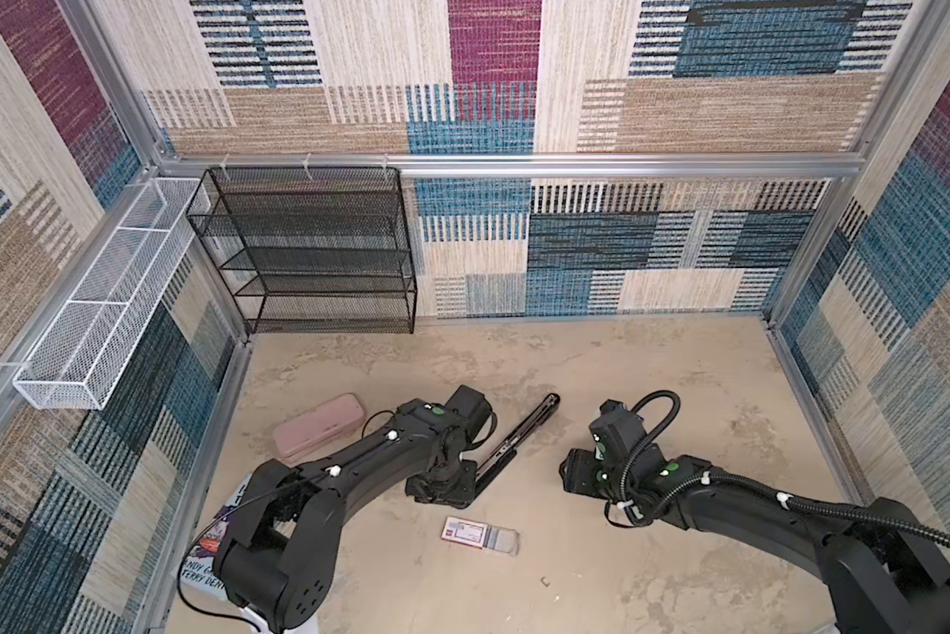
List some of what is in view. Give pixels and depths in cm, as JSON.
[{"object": "white wire basket", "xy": [82, 357], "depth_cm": 71.8}, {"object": "black mesh shelf rack", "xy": [301, 249], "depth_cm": 112.5}]
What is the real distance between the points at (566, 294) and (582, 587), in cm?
63.4
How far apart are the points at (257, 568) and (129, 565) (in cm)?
54.1
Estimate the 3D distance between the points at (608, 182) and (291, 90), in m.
0.563
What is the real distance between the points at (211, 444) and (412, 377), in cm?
40.7
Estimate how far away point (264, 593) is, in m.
0.479
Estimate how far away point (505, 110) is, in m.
0.921
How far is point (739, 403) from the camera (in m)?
1.098
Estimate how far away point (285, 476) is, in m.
0.506
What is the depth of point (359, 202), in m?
1.047
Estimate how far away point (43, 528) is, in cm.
71.0
